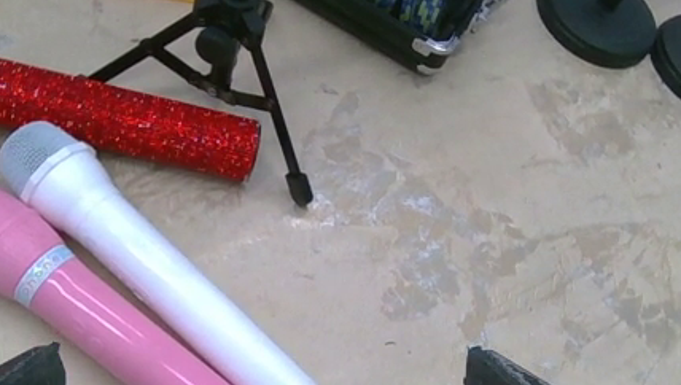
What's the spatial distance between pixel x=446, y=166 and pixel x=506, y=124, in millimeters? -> They're about 72 millimeters apart.
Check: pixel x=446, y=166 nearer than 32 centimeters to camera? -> no
